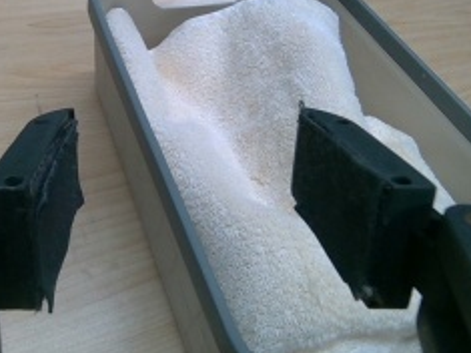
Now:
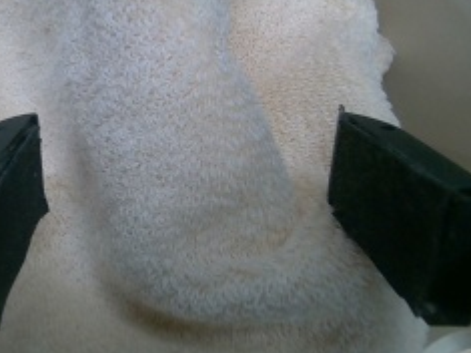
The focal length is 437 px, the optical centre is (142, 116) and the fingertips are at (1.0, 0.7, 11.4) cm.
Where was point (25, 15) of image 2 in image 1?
[230, 100]
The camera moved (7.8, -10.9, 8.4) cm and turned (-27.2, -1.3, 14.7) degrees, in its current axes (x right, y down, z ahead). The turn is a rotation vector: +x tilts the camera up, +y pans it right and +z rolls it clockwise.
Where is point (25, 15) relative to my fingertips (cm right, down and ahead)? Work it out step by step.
In image 1: (230, 100)
Lens distortion: small
With the camera's turn undone = (230, 100) rotated by (27.2, 1.3, -14.7) degrees = (217, -156)
Parallax in x = 217 - 25 = 192 px
Pixels from centre = 217 - 142 = 75 px
Depth = (focal length · move right - pixels from centre · move ahead) / parallax = (437 · 7.8 - 75 · 8.4) / 192 = (3408.6 - 630) / 192 = 2778.6 / 192 = 14.5 cm
Right of the camera = (x - centre x) · depth / focal length = (25 - 142) · 14.5 / 437 = -3.9 cm
Down from the camera = (y - centre y) · depth / focal length = (15 - 116) · 14.5 / 437 = -3.4 cm
From the fingertips = (right, down, depth) - fingertips = (-3.9, -3.4, 14.5) - (1.0, 0.7, 11.4) = (-4.9, -4.1, 3.1) cm
Between the fingers? no
